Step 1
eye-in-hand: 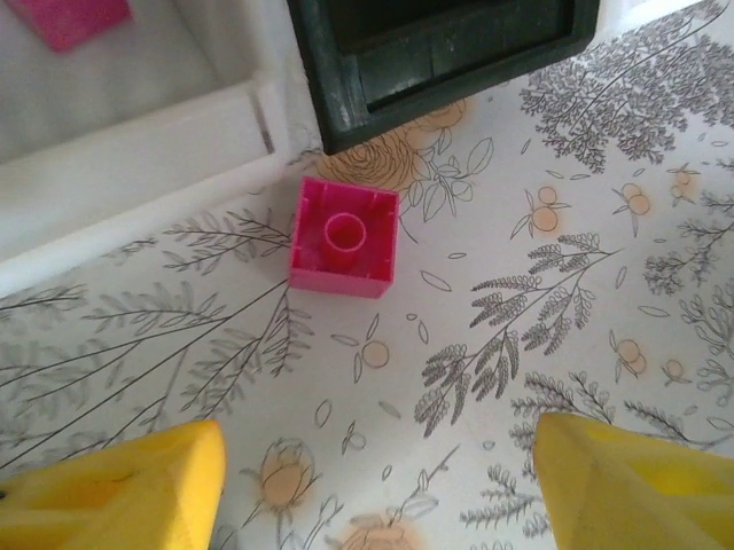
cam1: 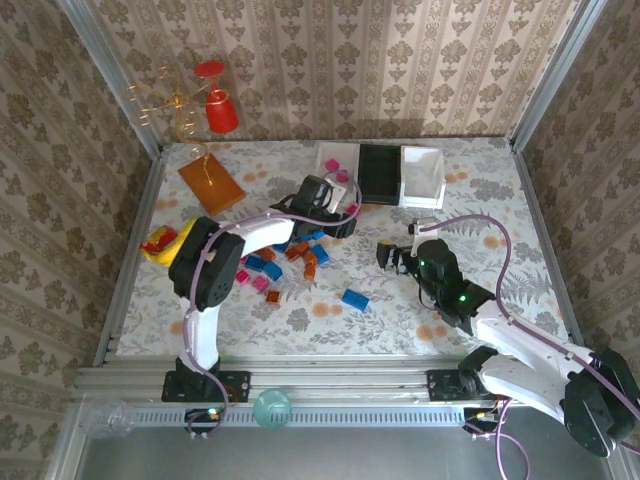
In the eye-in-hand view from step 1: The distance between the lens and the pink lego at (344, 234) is 14.5 cm.
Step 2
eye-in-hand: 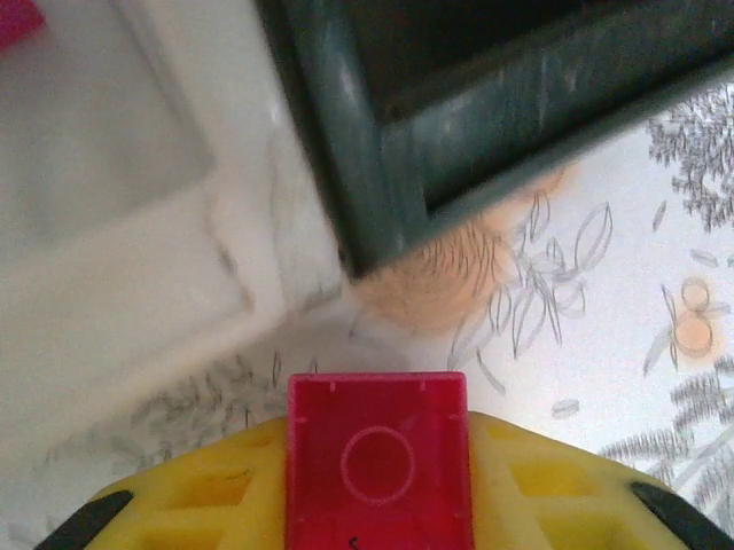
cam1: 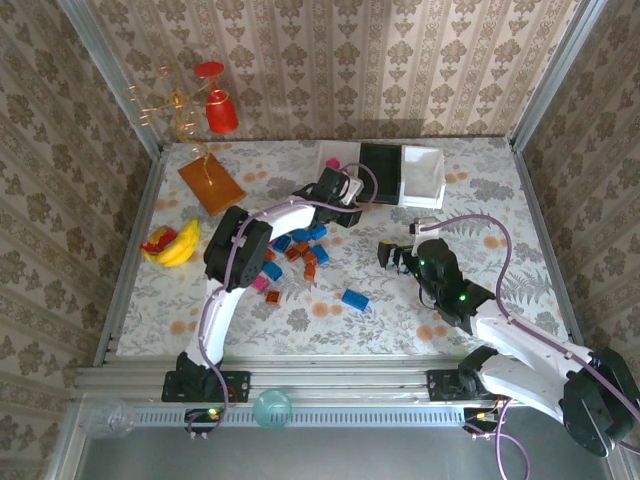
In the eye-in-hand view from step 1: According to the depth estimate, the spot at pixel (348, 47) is 13.0 cm from the camera.
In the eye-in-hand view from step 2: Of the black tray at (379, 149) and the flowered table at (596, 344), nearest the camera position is the black tray.
